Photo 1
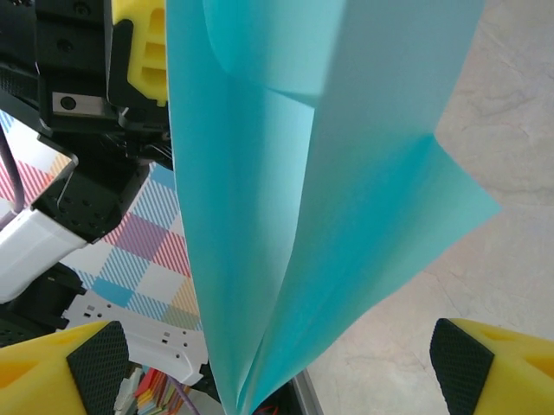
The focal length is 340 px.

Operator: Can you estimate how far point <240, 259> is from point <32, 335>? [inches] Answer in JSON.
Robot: {"result_in": 16}
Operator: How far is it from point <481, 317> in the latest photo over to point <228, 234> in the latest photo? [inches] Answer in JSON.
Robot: {"result_in": 13}
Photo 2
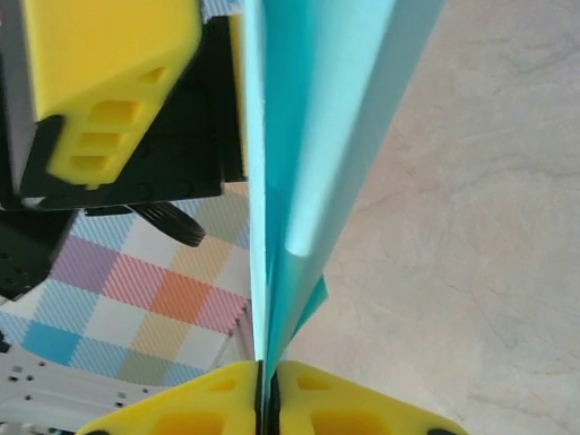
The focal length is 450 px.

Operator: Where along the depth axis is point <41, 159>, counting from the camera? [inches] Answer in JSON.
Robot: {"result_in": 4}
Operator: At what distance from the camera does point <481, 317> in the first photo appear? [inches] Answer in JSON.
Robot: {"result_in": 13}
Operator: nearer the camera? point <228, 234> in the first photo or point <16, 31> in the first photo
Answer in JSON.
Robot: {"result": "point <228, 234> in the first photo"}
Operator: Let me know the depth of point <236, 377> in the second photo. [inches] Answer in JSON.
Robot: {"result_in": 3}
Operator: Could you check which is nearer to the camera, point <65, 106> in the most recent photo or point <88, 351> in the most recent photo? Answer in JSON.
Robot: {"result": "point <65, 106> in the most recent photo"}
